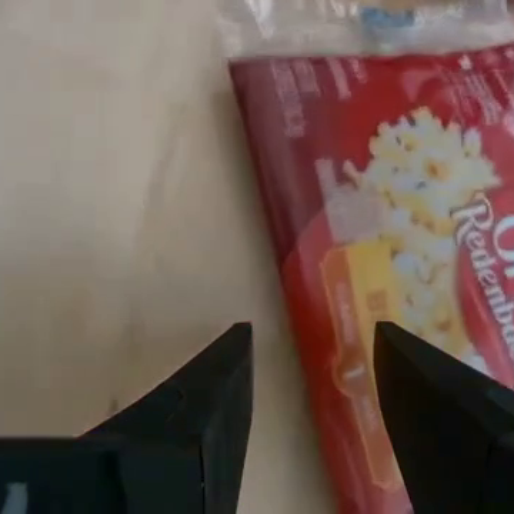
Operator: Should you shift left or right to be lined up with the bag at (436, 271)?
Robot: right
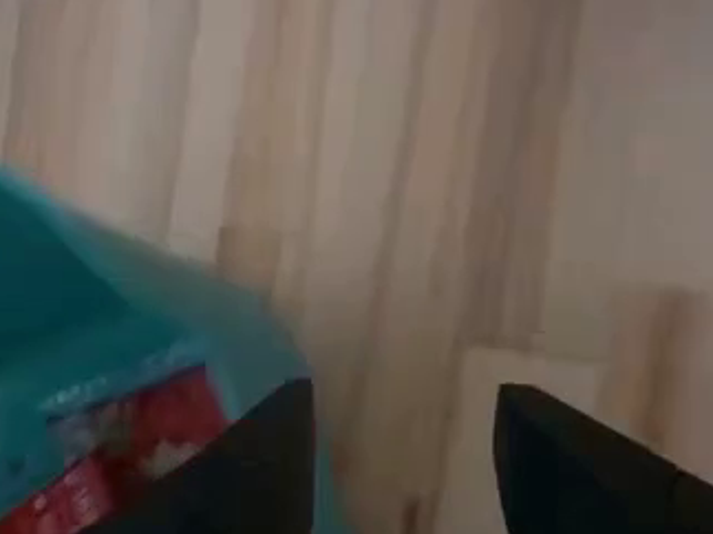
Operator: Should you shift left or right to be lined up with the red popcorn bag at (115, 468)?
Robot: left
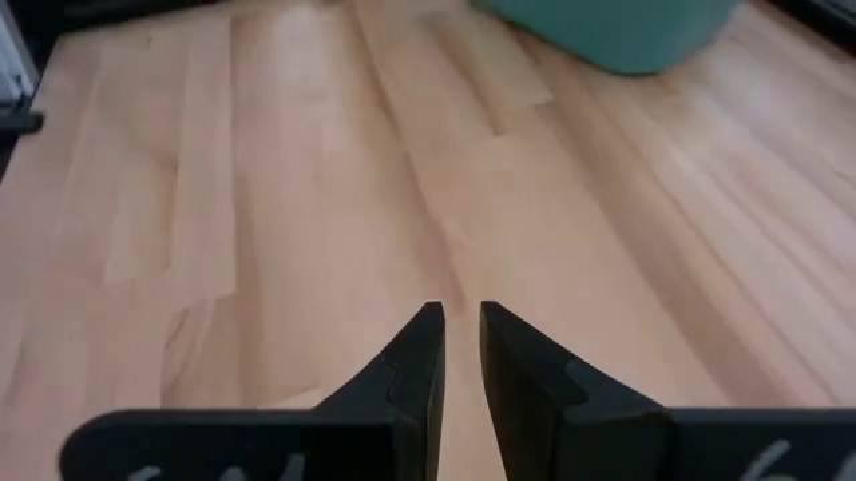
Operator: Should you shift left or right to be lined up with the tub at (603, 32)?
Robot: right
